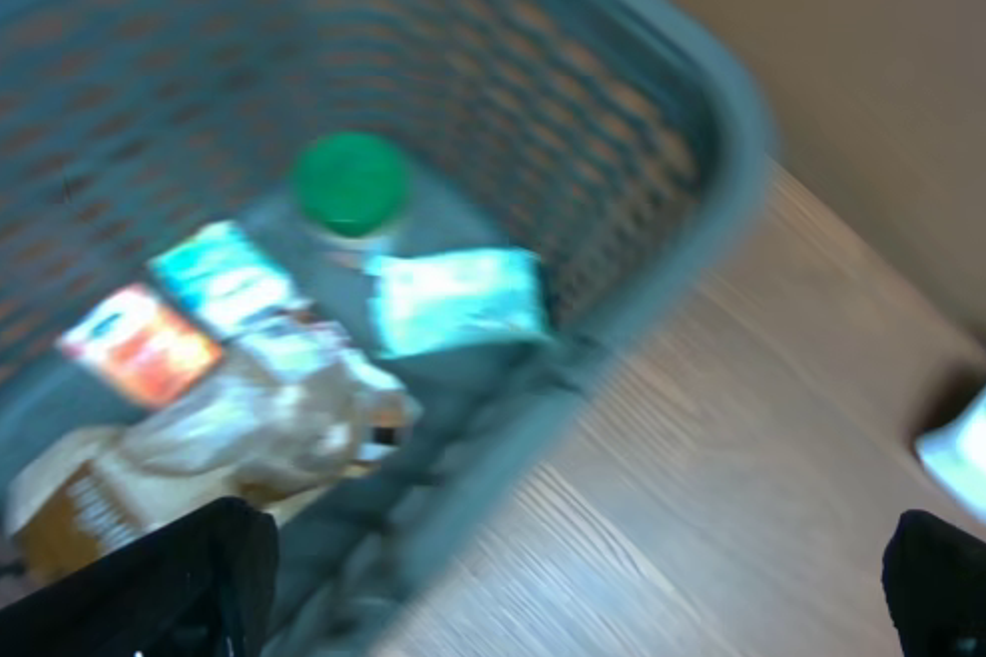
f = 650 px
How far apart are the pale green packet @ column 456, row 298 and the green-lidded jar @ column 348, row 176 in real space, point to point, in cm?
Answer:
Roughly 11.1 cm
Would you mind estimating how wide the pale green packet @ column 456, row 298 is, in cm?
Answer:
Roughly 6.9 cm
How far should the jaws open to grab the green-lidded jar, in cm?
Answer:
Roughly 7.2 cm
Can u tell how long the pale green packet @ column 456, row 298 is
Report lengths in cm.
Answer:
Roughly 12.2 cm
